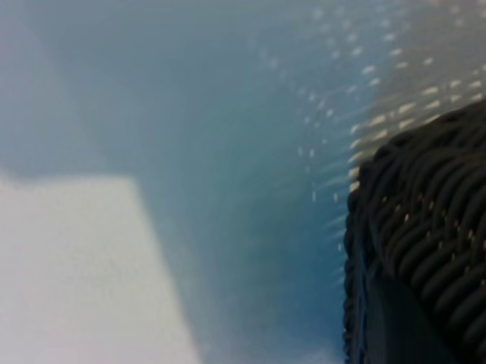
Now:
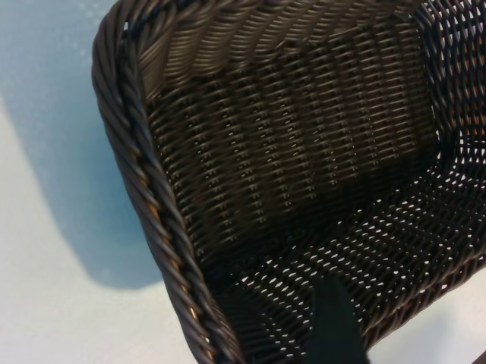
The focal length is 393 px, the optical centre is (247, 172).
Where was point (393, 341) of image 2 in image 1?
out of view
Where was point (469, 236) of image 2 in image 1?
out of view
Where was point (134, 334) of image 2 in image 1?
out of view
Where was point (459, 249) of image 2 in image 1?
out of view
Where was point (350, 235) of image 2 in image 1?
out of view
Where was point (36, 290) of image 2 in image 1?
out of view
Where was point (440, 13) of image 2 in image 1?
out of view
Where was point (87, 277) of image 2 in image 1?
out of view
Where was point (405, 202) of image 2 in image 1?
out of view
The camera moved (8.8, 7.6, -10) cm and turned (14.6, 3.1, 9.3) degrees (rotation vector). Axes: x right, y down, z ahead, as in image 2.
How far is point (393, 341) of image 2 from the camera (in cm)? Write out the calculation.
Same point in image 1: out of view, so can't triangulate
Depth ≈ 26.2 cm
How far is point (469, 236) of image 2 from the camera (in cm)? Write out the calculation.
Same point in image 1: out of view, so can't triangulate
Depth ≈ 18.5 cm
